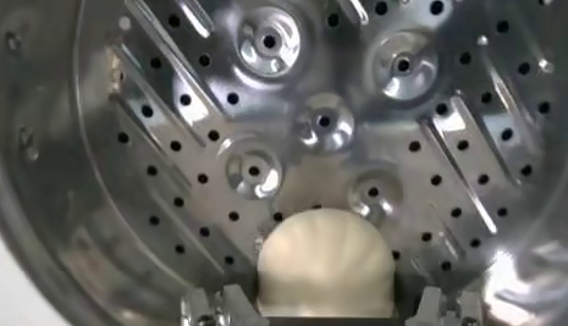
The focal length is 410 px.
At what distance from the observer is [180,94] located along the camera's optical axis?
232 millimetres

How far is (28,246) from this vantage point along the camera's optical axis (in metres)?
0.19

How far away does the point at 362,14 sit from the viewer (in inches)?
8.17

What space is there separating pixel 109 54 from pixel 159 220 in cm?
10.1

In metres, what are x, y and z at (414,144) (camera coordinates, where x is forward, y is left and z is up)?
(0.225, -0.074, 0.010)

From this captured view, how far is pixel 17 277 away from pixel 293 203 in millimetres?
386

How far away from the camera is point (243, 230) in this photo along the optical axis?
10.00 inches

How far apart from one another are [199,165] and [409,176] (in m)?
0.12

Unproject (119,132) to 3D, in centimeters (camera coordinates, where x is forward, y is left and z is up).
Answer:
(24.3, 9.6, 1.7)

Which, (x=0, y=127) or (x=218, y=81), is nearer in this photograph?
(x=0, y=127)

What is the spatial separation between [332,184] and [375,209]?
1.18 inches

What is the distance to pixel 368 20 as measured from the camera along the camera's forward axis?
0.21 m

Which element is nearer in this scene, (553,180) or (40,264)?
(40,264)

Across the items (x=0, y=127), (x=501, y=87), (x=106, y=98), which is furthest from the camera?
(x=106, y=98)

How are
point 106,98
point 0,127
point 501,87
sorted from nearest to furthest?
point 0,127 → point 501,87 → point 106,98

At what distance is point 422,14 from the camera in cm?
20.4

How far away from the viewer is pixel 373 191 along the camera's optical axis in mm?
237

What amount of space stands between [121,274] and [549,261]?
0.24 meters

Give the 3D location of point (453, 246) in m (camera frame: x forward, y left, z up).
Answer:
(0.240, -0.104, -0.051)

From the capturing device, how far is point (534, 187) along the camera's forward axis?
221mm

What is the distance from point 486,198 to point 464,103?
2.30 inches

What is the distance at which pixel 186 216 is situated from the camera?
0.26 m

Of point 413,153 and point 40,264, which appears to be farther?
point 413,153
